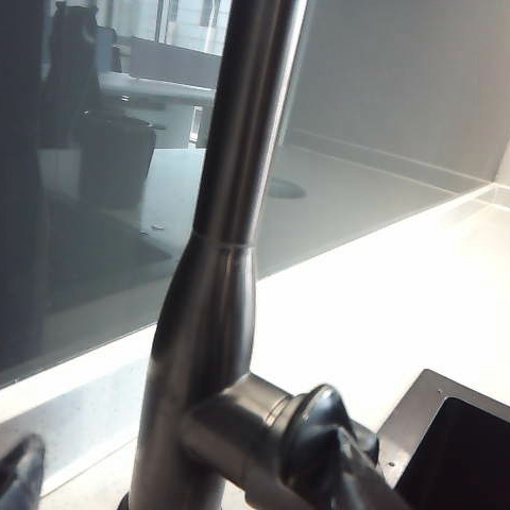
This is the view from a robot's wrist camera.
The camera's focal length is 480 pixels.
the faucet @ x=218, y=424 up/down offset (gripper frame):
down: 5.9 centimeters
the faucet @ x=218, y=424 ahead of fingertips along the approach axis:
5.9 centimeters
